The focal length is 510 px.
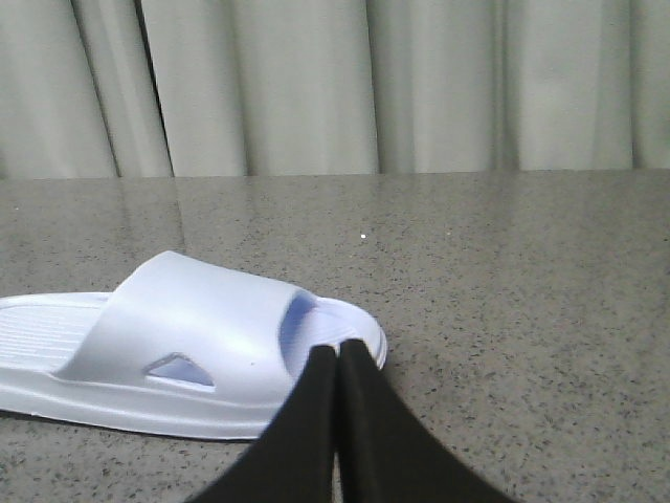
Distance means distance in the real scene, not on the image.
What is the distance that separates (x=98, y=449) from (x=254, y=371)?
0.08 m

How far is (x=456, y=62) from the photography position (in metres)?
0.58

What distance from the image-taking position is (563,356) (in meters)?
0.27

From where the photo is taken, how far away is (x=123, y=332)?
22.3 centimetres

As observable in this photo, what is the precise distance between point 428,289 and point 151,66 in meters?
0.46

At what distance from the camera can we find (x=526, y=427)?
226mm

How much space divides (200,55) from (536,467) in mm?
547

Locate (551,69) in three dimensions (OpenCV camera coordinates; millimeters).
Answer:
(236, -190, 576)

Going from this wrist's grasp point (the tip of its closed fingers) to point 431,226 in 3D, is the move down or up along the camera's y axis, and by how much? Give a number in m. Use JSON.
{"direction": "up", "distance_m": 0.044}

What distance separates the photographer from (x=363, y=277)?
0.37 metres

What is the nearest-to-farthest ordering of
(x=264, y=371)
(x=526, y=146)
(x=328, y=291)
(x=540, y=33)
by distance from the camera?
(x=264, y=371), (x=328, y=291), (x=540, y=33), (x=526, y=146)

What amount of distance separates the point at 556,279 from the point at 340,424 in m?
0.30

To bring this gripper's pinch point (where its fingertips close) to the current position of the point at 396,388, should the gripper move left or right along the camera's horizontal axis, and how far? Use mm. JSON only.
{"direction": "right", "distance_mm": 28}

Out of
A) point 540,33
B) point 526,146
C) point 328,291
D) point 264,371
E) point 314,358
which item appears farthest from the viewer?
point 526,146

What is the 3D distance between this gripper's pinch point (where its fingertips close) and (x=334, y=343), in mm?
146

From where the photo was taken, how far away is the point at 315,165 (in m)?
0.64

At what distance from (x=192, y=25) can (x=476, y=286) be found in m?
0.44

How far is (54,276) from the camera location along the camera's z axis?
39.8 cm

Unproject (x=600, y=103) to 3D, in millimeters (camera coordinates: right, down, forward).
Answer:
(295, -155, 583)

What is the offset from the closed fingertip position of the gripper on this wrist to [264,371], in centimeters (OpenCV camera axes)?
(-3.2, 2.4, 10.0)

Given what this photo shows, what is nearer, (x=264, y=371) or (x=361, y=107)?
(x=264, y=371)

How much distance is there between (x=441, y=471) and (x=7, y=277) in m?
0.43

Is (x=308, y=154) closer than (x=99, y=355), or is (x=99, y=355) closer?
(x=99, y=355)

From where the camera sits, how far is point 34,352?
25.8cm

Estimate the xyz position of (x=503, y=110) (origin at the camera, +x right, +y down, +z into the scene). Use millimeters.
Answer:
(195, -154, 612)

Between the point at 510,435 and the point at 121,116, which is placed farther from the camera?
the point at 121,116

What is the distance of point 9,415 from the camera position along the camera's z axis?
0.829 ft
